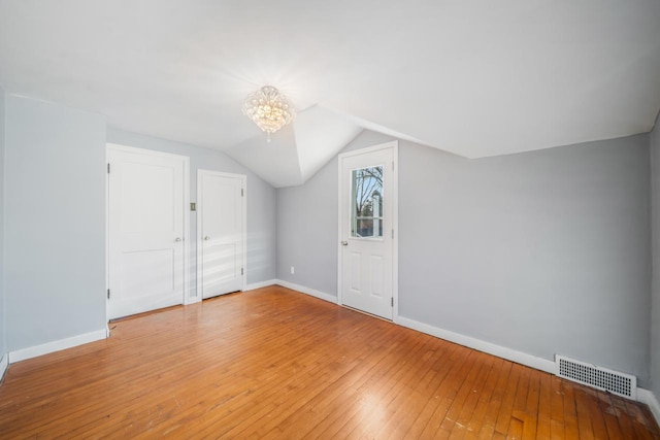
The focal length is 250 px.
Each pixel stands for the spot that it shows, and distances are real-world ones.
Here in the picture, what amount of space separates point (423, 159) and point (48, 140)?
382cm

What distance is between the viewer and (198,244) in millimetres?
3854

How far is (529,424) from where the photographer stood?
1.59m

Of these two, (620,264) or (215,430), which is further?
(620,264)

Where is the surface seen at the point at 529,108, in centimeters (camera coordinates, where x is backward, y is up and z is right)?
(-169, 76, 136)

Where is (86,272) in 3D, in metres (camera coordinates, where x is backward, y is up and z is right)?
(-2.58, -0.55, -2.53)

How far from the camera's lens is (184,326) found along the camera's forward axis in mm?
2986

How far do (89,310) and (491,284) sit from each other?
411 cm

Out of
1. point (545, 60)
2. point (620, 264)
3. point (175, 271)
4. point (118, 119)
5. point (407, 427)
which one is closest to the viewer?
point (545, 60)

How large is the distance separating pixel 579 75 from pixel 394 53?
1020 millimetres

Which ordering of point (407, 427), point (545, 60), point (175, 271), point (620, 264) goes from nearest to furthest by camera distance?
1. point (545, 60)
2. point (407, 427)
3. point (620, 264)
4. point (175, 271)

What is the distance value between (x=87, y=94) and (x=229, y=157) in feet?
6.54

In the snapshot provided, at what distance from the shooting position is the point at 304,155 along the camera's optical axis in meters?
3.49

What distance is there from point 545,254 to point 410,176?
1.47 m

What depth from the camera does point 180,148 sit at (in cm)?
363

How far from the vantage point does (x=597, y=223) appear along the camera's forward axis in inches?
77.3

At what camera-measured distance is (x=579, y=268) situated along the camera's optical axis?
6.68 ft

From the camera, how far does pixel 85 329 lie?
8.44ft

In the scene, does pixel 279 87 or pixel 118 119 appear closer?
pixel 279 87

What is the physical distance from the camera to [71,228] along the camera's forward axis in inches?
98.7

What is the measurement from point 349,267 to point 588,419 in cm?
254

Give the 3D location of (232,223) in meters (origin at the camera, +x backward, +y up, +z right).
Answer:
(-4.25, -0.05, -1.66)
